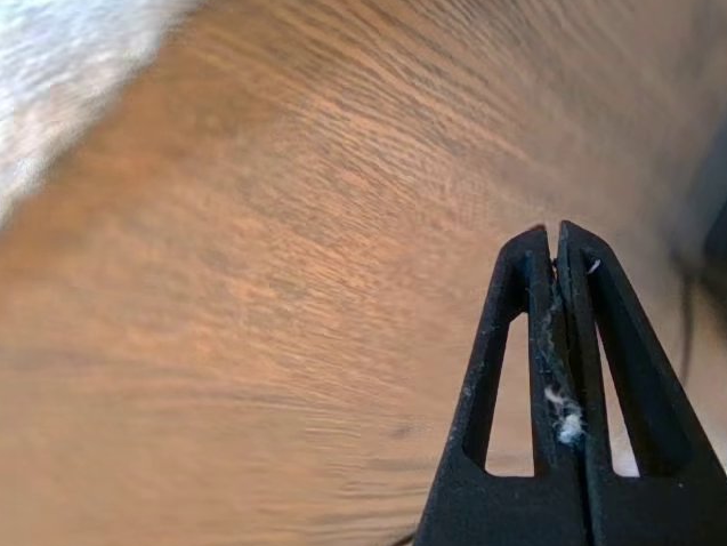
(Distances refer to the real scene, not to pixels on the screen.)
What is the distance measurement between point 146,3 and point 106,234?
89 mm

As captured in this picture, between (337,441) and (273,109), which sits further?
(337,441)

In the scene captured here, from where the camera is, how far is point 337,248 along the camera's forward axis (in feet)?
1.147

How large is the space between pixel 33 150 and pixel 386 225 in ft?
0.508

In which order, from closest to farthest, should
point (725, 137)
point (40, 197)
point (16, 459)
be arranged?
point (40, 197), point (16, 459), point (725, 137)

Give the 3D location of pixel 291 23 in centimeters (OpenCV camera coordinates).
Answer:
(-2.4, -8.6, 26.6)

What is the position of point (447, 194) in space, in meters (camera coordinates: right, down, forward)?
(0.042, -0.038, 0.360)

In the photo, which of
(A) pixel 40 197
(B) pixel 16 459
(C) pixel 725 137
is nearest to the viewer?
(A) pixel 40 197

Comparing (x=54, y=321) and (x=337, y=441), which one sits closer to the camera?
(x=54, y=321)

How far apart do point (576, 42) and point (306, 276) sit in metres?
0.165

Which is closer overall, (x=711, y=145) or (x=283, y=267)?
(x=283, y=267)

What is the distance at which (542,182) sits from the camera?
1.276 feet

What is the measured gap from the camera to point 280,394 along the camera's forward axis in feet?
1.309

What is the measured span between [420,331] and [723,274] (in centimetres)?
17.6

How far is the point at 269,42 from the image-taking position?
0.878 ft

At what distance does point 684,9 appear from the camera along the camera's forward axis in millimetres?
352

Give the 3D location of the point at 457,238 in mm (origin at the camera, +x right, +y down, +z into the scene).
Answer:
(49, -18, 385)

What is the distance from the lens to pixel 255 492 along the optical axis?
44.9 cm

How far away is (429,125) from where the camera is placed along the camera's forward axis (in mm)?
326

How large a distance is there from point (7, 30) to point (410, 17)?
0.445ft

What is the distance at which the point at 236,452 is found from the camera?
0.414m

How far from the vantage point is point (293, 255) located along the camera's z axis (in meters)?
0.339

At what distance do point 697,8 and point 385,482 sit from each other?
0.359 meters
